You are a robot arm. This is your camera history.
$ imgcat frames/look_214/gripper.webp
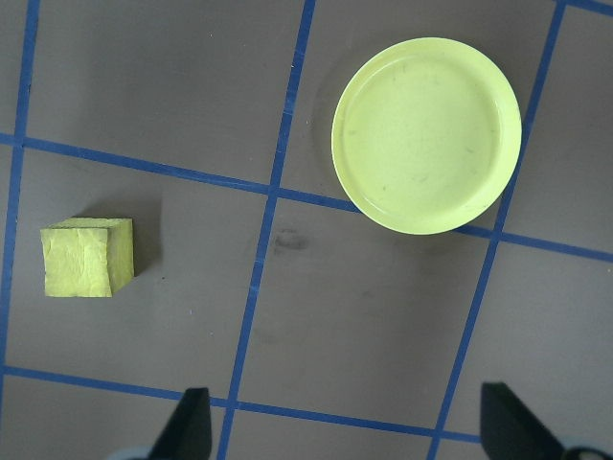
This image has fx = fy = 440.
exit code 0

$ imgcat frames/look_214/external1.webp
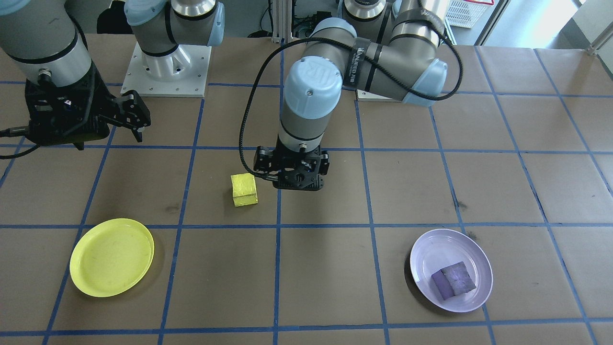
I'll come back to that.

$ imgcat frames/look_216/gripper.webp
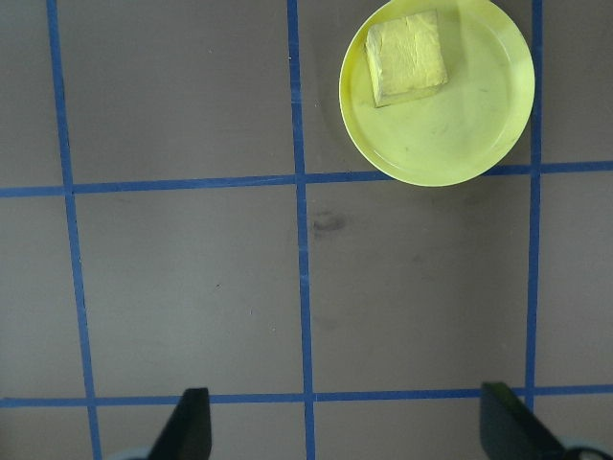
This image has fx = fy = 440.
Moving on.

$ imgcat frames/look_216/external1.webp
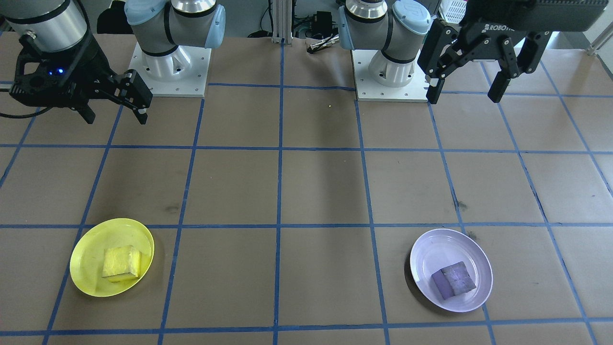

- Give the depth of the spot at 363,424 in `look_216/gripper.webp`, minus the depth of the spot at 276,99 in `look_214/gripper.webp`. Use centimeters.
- 6.4 centimetres
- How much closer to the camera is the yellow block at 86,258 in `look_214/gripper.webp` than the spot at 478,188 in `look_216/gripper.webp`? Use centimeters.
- 6.5 centimetres
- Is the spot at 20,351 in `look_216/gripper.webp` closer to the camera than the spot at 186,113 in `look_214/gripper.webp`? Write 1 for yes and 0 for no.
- 0
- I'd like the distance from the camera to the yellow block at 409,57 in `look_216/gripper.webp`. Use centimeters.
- 42.1 centimetres
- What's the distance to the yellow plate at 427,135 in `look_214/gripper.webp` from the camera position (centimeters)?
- 43.5 centimetres
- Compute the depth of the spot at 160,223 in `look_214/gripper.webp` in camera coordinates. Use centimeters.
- 44.0 centimetres
